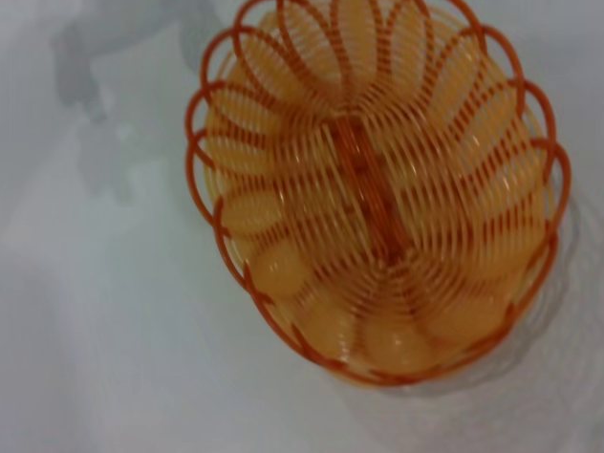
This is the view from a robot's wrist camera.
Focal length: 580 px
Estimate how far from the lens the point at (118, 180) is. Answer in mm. 310mm
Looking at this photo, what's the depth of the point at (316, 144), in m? 0.271m
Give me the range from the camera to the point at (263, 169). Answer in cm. 26.4cm
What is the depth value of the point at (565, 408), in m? 0.235m
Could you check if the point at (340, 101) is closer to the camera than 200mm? no
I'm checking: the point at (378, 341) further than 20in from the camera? no
